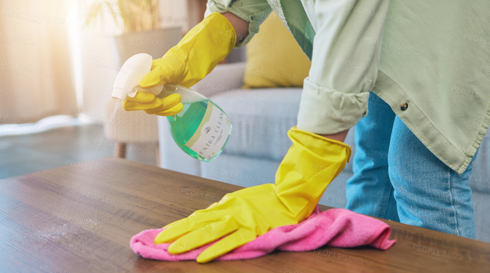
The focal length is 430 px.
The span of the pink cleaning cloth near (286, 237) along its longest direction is 35.9cm.
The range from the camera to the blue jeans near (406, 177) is 73.4cm.
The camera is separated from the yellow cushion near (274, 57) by 168.8cm.
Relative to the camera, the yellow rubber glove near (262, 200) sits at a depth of 63.3cm.
